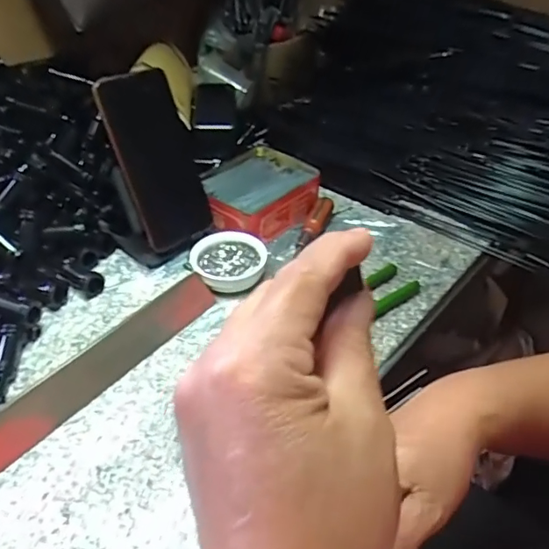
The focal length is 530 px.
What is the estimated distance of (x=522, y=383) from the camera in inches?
13.70

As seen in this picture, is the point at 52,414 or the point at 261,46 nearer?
the point at 52,414

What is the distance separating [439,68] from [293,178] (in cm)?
26.4

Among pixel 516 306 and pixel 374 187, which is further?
pixel 516 306

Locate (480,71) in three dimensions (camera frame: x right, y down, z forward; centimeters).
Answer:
(25.8, -25.4, 66.1)

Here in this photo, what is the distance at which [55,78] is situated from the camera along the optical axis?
694mm

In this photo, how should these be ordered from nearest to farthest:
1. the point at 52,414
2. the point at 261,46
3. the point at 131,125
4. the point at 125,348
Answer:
the point at 52,414
the point at 125,348
the point at 131,125
the point at 261,46

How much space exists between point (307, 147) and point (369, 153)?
0.090 metres

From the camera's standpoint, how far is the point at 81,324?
48.8 cm

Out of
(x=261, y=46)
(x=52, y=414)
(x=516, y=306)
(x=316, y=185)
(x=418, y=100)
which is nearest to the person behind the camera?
(x=52, y=414)

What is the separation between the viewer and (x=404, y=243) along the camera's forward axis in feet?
1.899

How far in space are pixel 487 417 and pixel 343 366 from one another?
0.187m

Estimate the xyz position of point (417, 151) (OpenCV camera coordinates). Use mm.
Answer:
(178, -154, 659)

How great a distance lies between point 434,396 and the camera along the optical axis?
1.041 feet

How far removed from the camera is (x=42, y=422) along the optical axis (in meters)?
0.392

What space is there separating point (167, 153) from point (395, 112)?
1.077 feet

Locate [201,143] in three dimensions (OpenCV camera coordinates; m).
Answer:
(-0.089, -0.160, 0.642)

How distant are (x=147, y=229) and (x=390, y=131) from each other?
0.351 metres

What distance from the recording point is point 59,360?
45.4cm

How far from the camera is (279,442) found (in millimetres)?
138

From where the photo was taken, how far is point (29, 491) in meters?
0.365

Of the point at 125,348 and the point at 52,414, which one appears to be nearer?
the point at 52,414

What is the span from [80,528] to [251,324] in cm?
26.7
